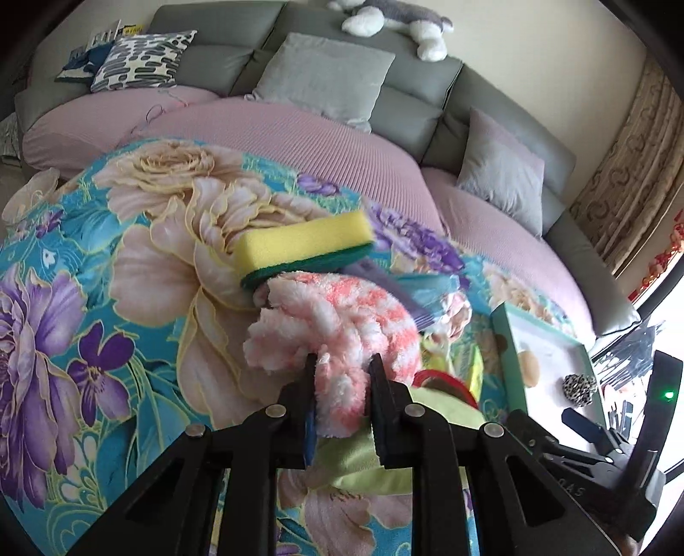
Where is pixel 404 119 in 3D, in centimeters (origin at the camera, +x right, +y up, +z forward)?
(22.4, 61.8, 75.7)

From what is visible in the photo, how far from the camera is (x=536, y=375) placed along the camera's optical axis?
0.255 metres

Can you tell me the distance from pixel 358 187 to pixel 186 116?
430mm

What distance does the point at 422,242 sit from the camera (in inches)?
14.45

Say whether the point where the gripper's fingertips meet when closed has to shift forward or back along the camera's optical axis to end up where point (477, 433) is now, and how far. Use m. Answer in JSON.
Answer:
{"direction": "back", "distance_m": 0.064}

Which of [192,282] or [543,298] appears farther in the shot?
[543,298]

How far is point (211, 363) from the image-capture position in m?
0.164

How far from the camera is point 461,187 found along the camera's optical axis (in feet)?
2.309

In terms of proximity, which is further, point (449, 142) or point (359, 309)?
point (449, 142)

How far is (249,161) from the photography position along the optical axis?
0.343 m

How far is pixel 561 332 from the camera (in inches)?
13.01

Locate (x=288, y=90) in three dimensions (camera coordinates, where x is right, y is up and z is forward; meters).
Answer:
(-0.153, 0.600, 0.587)

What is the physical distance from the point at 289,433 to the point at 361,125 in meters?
0.813

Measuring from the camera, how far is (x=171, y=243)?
199 mm

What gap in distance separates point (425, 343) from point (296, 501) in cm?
15.7

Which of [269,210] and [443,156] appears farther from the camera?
[443,156]

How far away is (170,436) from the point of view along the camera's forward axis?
0.392ft

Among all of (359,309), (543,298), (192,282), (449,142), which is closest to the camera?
(359,309)

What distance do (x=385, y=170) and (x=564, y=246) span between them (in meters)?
0.958

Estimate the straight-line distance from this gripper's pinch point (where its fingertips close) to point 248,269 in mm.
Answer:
76

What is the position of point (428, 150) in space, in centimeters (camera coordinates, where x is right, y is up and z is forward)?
(32.8, 53.9, 83.8)

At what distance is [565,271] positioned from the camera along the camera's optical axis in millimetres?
705

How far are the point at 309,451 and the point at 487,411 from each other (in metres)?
0.231

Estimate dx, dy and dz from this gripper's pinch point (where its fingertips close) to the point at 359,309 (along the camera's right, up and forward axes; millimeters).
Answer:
(10, 27, 4)

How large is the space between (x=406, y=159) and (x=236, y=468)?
0.811 metres

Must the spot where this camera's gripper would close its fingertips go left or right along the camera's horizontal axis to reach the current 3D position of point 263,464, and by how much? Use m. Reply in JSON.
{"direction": "left", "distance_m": 0.019}

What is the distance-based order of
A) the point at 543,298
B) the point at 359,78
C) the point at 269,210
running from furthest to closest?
the point at 359,78, the point at 543,298, the point at 269,210
